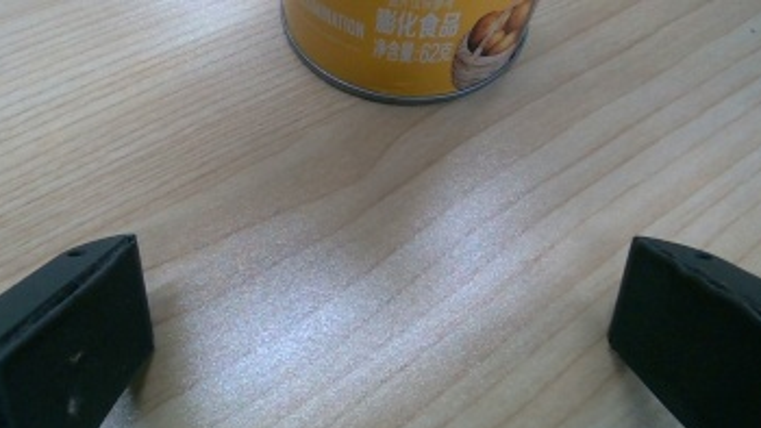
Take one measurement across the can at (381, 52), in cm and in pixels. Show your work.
Real size ≈ 5.6 cm
Endpoints: (298, 52), (518, 52)
Size in the image = 518 - 298 = 220 px
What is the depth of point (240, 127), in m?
0.117
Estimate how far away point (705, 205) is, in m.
0.111
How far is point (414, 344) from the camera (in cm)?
9.7
